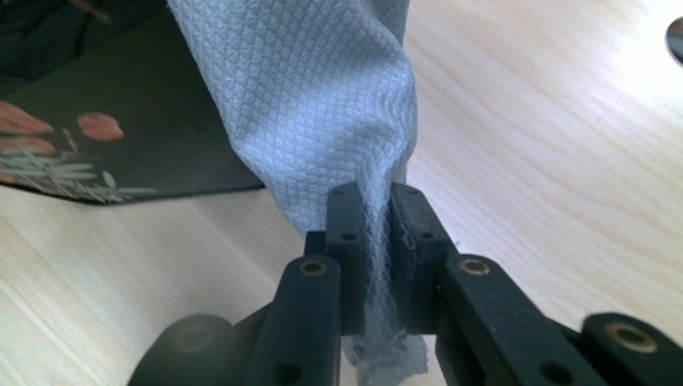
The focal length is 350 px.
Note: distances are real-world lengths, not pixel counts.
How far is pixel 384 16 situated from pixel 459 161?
0.148 metres

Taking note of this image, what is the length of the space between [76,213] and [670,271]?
367 mm

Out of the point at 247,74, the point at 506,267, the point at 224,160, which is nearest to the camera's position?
the point at 247,74

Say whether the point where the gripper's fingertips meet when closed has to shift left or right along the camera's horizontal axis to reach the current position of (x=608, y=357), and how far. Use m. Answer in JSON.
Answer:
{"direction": "right", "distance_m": 0.030}

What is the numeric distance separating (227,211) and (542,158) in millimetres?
205

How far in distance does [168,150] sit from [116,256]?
0.092m

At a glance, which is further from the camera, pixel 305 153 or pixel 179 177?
pixel 179 177

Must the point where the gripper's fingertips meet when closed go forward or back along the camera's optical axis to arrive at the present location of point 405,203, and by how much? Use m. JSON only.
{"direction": "back", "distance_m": 0.025}

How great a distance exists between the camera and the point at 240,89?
9.0 cm

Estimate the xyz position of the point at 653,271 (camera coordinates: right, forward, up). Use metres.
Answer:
(0.193, 0.215, -0.049)

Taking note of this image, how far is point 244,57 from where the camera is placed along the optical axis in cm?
8.5

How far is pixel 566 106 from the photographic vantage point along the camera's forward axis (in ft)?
0.781

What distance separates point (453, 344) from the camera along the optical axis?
0.068 m

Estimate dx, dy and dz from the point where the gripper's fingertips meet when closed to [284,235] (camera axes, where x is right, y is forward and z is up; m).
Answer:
(-0.043, 0.101, -0.020)

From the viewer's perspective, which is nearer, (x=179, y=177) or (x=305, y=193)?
(x=305, y=193)

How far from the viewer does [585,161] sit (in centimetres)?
22.9

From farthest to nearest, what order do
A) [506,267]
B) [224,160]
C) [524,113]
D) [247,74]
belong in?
[524,113], [506,267], [224,160], [247,74]

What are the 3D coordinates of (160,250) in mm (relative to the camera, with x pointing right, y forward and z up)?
(-108, 209, -35)

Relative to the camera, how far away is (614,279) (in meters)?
0.213

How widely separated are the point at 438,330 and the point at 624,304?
0.675ft

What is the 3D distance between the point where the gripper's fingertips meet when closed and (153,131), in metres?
0.097

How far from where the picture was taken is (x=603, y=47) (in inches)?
9.82

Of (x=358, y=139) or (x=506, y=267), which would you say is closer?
(x=358, y=139)

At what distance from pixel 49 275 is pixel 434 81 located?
26.8cm

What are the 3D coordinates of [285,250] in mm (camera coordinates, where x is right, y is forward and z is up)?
(-33, 211, -35)

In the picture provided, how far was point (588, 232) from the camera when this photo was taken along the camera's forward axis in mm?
219

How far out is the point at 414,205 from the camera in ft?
0.285
